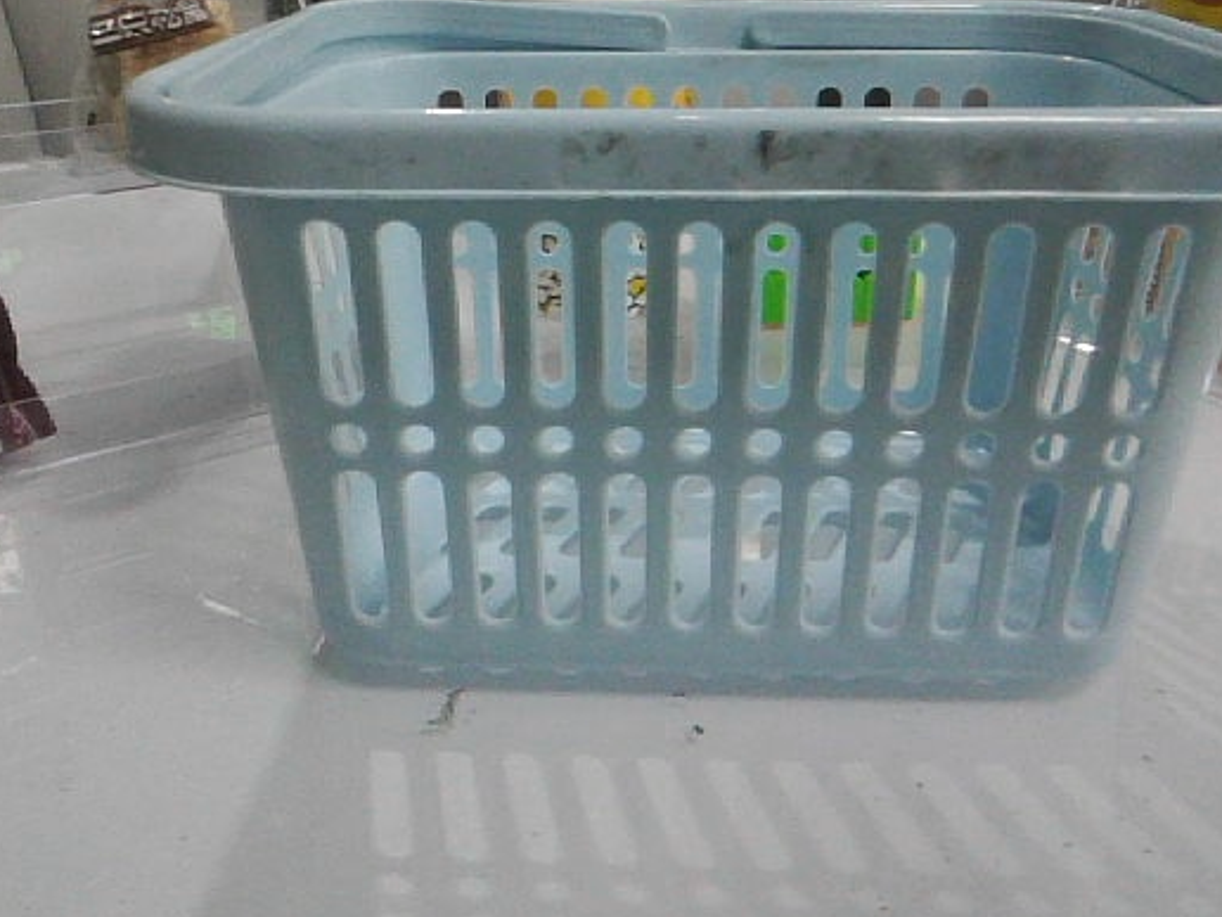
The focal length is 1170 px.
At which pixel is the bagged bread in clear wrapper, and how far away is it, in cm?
(131, 34), 54.4 cm
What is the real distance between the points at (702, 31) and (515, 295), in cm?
21.5
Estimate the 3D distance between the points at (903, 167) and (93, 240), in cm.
69.7
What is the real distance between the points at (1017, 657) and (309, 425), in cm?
21.8
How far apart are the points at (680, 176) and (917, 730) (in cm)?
18.6
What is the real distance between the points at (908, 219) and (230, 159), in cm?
16.1
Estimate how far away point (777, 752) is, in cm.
33.9
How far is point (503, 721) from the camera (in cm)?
35.2
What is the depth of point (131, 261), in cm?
75.6
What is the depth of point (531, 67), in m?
0.468
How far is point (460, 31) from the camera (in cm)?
46.8
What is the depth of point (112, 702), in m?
0.358
